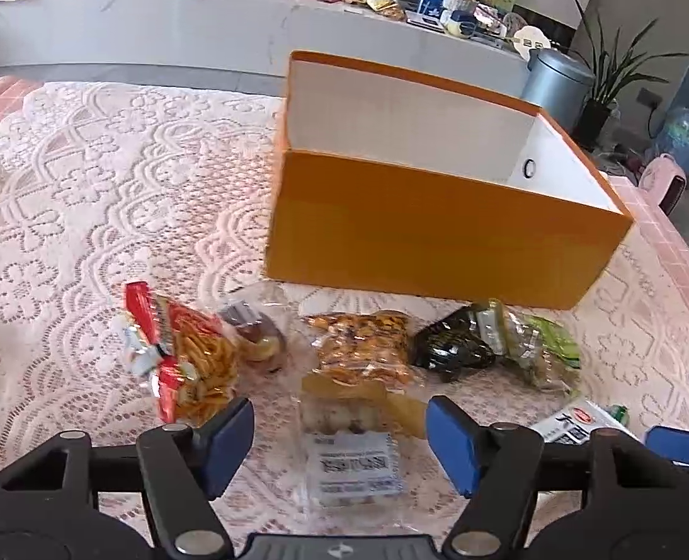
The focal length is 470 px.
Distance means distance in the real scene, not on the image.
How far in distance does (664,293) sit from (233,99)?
1.944ft

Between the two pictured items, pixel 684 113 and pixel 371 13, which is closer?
pixel 371 13

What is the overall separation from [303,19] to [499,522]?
1.72 metres

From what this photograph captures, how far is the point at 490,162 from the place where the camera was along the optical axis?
0.53 meters

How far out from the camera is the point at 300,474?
0.26 metres

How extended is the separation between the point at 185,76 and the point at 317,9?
0.53 meters

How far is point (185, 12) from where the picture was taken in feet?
4.62

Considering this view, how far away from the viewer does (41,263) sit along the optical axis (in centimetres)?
31.4

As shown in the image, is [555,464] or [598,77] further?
[598,77]

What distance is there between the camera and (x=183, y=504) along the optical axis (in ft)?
0.23

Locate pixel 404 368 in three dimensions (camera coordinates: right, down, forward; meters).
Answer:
(0.038, 0.056, 0.297)

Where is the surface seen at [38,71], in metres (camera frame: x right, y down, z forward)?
(-1.171, -0.814, 1.396)

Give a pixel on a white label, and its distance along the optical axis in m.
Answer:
(354,457), 0.251 m

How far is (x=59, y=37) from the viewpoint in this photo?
137.4cm

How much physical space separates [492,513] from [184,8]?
176.3 centimetres

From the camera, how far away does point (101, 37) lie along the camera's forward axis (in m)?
1.41

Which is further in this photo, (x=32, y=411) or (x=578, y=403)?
(x=578, y=403)

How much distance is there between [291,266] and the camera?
1.137ft
